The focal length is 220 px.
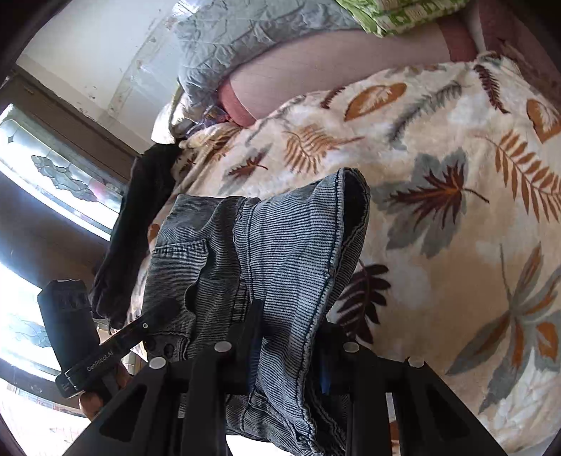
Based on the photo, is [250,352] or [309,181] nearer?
[250,352]

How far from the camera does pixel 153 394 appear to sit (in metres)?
0.044

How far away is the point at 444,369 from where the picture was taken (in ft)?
0.390

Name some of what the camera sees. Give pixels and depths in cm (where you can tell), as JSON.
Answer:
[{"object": "window", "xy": [49, 168]}, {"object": "dark garment", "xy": [138, 218], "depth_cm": 61.4}, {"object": "blanket", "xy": [457, 139]}, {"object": "jeans", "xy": [294, 239], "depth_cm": 9.8}]

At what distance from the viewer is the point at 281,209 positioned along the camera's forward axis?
0.357 ft

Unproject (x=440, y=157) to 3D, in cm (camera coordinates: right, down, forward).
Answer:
(20.7, -9.8, 21.9)

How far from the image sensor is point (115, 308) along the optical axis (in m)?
0.506

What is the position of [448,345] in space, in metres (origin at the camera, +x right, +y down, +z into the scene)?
(0.149, 0.100, 0.128)

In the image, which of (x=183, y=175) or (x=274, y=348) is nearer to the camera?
(x=274, y=348)

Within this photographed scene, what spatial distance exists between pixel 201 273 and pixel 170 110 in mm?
809

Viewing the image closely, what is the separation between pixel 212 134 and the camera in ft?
2.216

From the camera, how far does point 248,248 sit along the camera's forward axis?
0.125 meters

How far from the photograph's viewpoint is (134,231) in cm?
59.9

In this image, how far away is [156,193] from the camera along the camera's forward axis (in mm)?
686

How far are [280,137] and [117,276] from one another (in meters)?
0.630

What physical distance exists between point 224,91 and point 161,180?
39.7 cm

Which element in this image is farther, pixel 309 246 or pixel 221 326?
pixel 221 326

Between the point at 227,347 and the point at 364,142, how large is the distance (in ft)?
1.063
